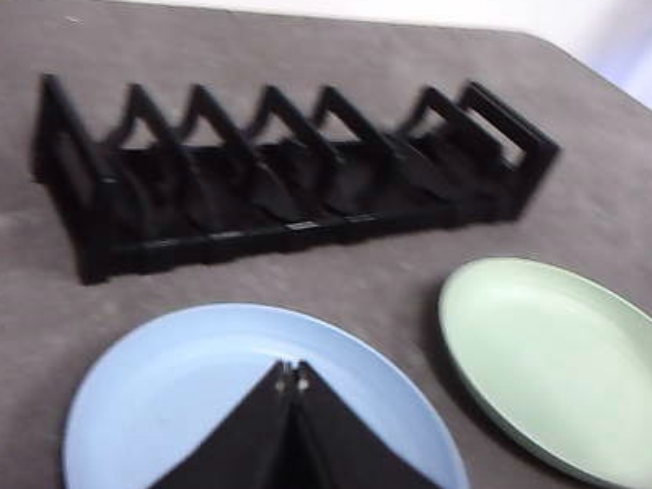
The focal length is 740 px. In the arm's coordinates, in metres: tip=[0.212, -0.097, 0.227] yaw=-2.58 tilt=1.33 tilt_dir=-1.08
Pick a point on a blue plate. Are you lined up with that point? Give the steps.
Blue plate: pixel (183, 385)
Going straight down, the gripper lands: below the image
Gap right in the image ≈ -0.002 m
Gap up in the image ≈ 0.192 m
Image right, in the arm's axes = (cos(yaw), sin(yaw)) = (cos(-2.58), sin(-2.58)) = (-0.846, -0.533)
Image up, in the arm's axes = (-sin(yaw), cos(yaw)) = (0.533, -0.846)
Move = gap right · image right + gap up · image up = -0.002 · (-0.846, -0.533) + 0.192 · (0.533, -0.846) = (0.104, -0.161) m
Target = tip + move = (0.212, -0.097) + (0.104, -0.161) = (0.316, -0.258) m
Length of the move = √(0.104² + (-0.161)²) = 0.192 m
Lined up (within 0.02 m)? 0.192 ≥ 0.02, so no
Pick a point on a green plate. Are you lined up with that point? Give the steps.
Green plate: pixel (581, 367)
Going straight down, the gripper lands: below the image
Gap right in the image ≈ 0.271 m
Gap up in the image ≈ 0.282 m
Image right, in the arm's axes = (cos(yaw), sin(yaw)) = (cos(-2.58), sin(-2.58)) = (-0.846, -0.533)
Image up, in the arm's axes = (-sin(yaw), cos(yaw)) = (0.533, -0.846)
Move = gap right · image right + gap up · image up = 0.271 · (-0.846, -0.533) + 0.282 · (0.533, -0.846) = (-0.079, -0.383) m
Target = tip + move = (0.212, -0.097) + (-0.079, -0.383) = (0.133, -0.480) m
Length of the move = √((-0.079)² + (-0.383)²) = 0.391 m
Lined up (within 0.02 m)? 0.391 ≥ 0.02, so no
